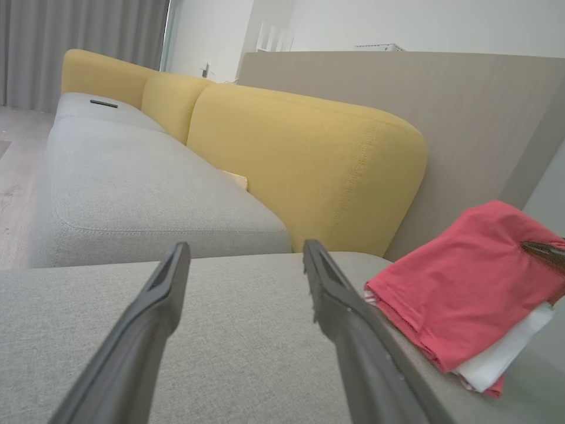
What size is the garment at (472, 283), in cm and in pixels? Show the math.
Actual span ≈ 19.8 cm
Edge pixels: (404, 333), (548, 229)
Span in the image = √((548 - 404)² + (333 - 229)²) = 178 px
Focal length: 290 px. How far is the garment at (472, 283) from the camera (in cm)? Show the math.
Depth = focal length · actual span / span in the image = 290 · 19.8 / 178 = 32.3 cm
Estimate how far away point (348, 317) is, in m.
0.073
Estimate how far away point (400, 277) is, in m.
0.374
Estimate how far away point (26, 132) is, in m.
2.089
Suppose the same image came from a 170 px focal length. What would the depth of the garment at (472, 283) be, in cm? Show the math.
Depth = focal length · actual span / span in the image = 170 · 19.8 / 178 = 18.9 cm
